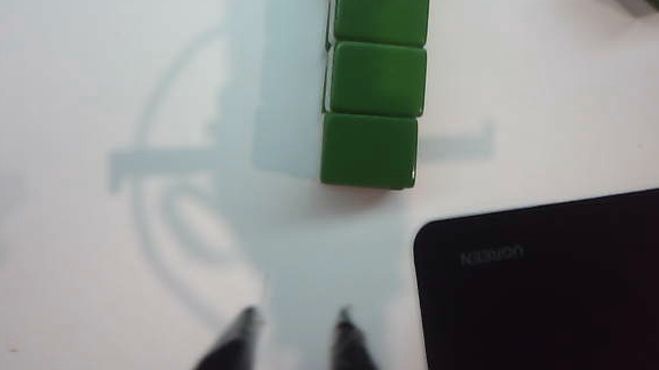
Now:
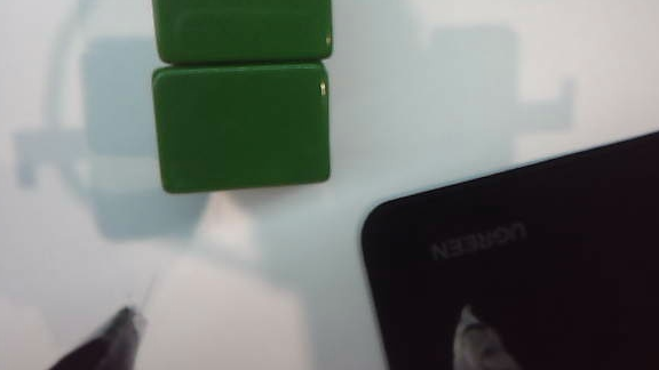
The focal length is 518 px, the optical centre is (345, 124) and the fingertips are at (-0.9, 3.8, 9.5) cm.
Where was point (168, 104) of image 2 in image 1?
[333, 132]
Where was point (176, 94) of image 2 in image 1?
[338, 127]
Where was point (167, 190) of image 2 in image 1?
[323, 181]
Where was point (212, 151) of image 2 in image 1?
[351, 161]
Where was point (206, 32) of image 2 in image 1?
[359, 95]
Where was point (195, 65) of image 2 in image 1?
[350, 113]
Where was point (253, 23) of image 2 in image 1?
[384, 93]
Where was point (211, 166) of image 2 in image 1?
[349, 170]
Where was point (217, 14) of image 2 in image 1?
[366, 86]
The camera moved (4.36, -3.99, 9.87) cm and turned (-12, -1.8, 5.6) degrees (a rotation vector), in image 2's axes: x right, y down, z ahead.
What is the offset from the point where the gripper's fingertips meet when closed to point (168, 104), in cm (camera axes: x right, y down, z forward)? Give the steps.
Same point in image 1: (333, 132)
Lens distortion: small
Without the rotation = (333, 132) rotated by (12, 1.8, -5.6) degrees = (345, 23)
Shift in x = 345 - 168 = 177 px
Pixels from centre = 345 - 345 = 0 px
Depth = (focal length * move right - pixels from centre * move ahead) / shift = (518 * 4.36 - 0 * 9.87) / 177 = (2258.48 - 0) / 177 = 2258.48 / 177 = 12.8 cm
Right of the camera = (x - centre x) * depth / focal length = (168 - 345) * 12.8 / 518 = -4.4 cm
Down from the camera = (y - centre y) * depth / focal length = (104 - 124) * 12.8 / 518 = -0.5 cm
Offset = (right, down, depth) - fingertips = (-4.4, -0.5, 12.8) - (-0.9, 3.8, 9.5) = (-3.5, -4.3, 3.3) cm
Between the fingers? no
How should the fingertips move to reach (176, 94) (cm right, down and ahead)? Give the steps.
Same point in image 1: (338, 127)
Lens distortion: small
Without the rotation = (338, 127) rotated by (12, 1.8, -5.6) degrees = (349, 17)
Shift in x = 349 - 176 = 173 px
Pixels from centre = 349 - 345 = 4 px
Depth = (focal length * move right - pixels from centre * move ahead) / shift = (518 * 4.36 - 4 * 9.87) / 173 = (2258.48 - 39.48) / 173 = 2219 / 173 = 12.8 cm
Right of the camera = (x - centre x) * depth / focal length = (176 - 345) * 12.8 / 518 = -4.2 cm
Down from the camera = (y - centre y) * depth / focal length = (94 - 124) * 12.8 / 518 = -0.7 cm
Offset = (right, down, depth) - fingertips = (-4.2, -0.7, 12.8) - (-0.9, 3.8, 9.5) = (-3.3, -4.5, 3.3) cm
Between the fingers? no
